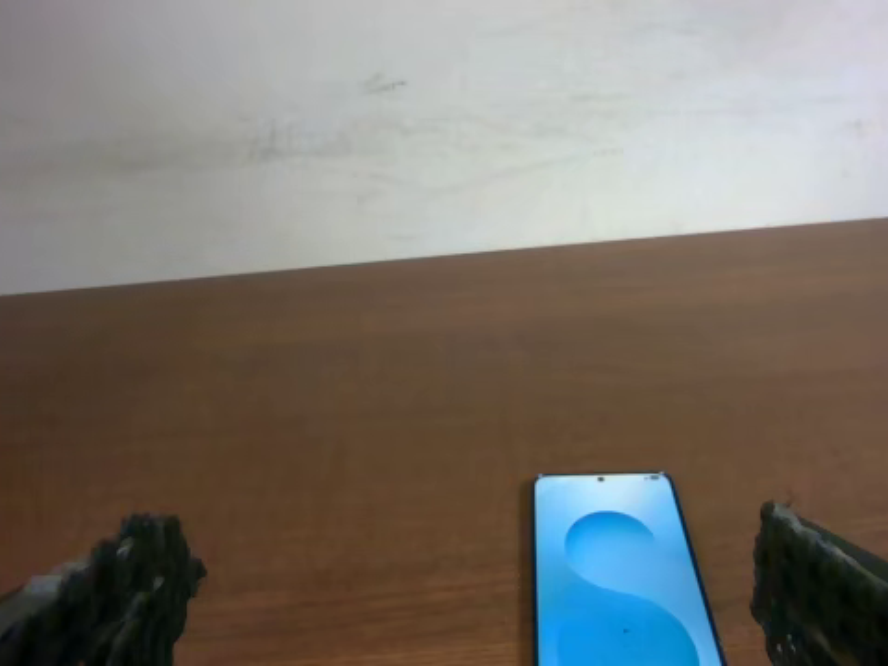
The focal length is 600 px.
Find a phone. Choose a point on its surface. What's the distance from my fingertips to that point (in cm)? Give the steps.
Where the fingertips would meet: at (471, 546), depth: about 9.5 cm
Phone: at (620, 592), depth: about 26.6 cm
Forward = object depth - fingertip depth = 26.6 - 9.5 = 17.1 cm
Right of the fingertips: about 6.5 cm
Down from the fingertips: about 8.1 cm
Distance = sqrt(forward^2 + right^2 + down^2) = sqrt(17.1^2 + 6.5^2 + 8.1^2) = 20.0 cm
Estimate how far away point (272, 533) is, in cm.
31.9
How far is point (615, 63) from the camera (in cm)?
53.7
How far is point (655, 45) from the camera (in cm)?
53.1
